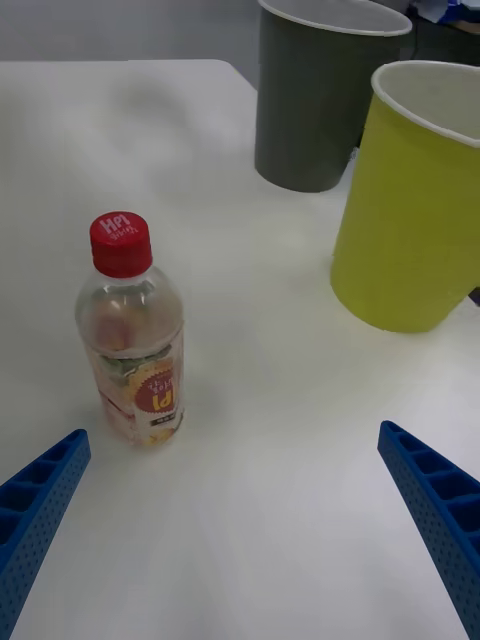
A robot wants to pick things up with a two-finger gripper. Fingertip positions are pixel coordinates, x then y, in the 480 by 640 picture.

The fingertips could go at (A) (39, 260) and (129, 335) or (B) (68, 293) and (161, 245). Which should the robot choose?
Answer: B

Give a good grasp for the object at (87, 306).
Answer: [[80, 269], [170, 279]]

